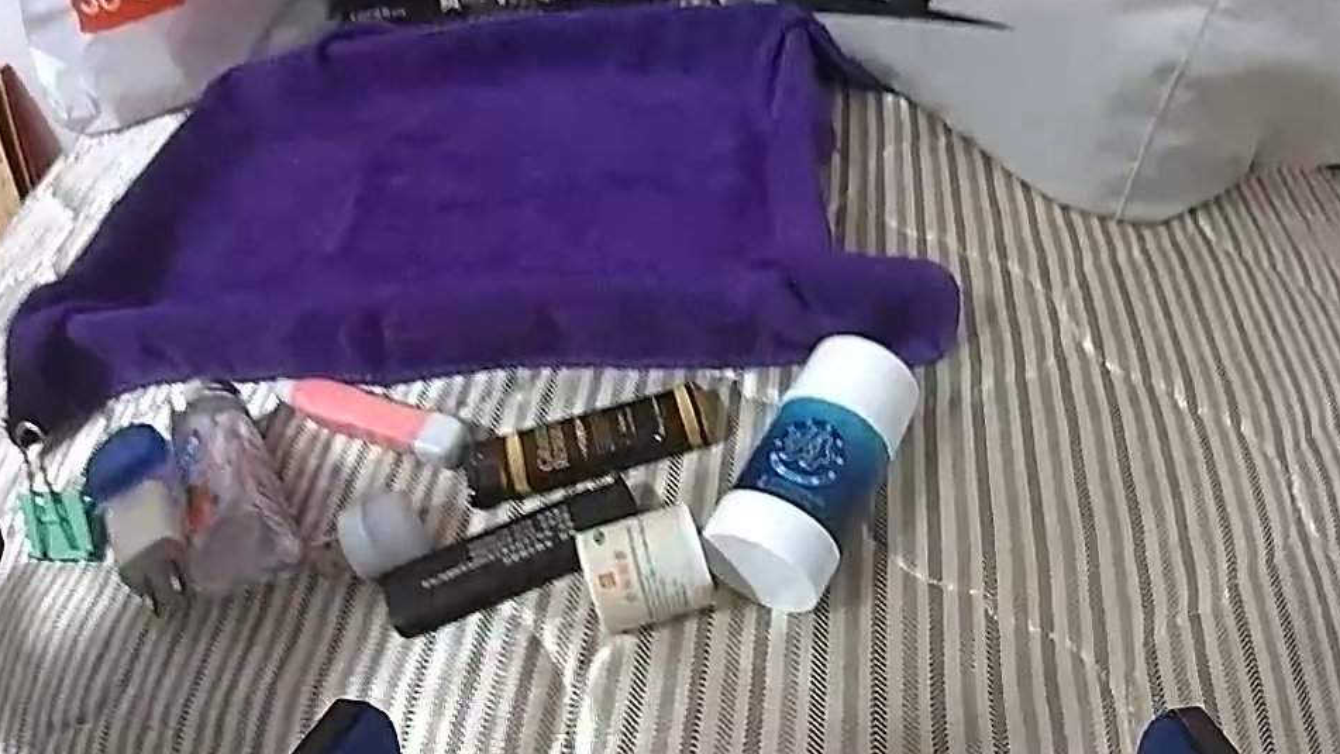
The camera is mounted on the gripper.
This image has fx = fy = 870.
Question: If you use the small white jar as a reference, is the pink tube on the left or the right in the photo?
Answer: Left

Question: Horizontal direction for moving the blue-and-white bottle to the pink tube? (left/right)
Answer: Left

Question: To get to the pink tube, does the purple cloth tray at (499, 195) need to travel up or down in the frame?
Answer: Down

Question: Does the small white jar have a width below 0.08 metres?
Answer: Yes

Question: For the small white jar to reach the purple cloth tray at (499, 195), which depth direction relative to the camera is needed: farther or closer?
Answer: Farther

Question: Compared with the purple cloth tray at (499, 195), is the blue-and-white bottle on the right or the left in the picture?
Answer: Right

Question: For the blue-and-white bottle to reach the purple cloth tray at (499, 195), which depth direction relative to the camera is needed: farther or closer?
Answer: Farther

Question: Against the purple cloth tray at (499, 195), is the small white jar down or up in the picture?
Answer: Down

